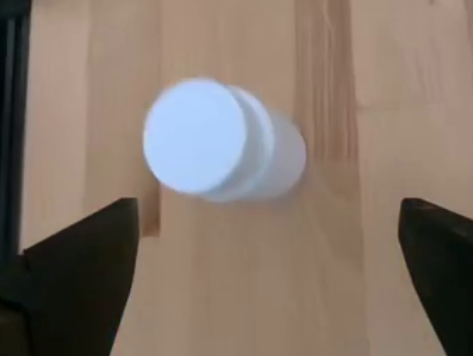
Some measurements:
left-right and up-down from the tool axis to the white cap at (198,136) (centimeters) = 1.7 to the left and 0.8 up
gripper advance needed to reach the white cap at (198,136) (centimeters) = 3.2
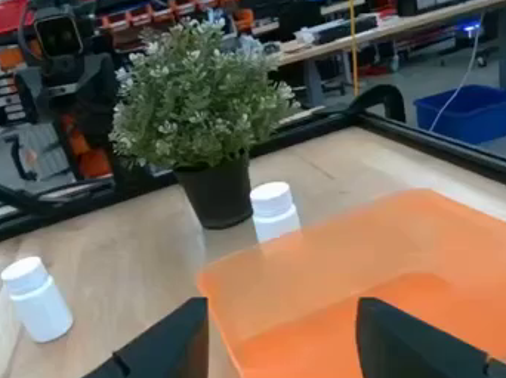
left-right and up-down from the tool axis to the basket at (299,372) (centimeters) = 2.7 to the right and 11.0 down
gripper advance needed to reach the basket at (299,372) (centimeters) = 12.5
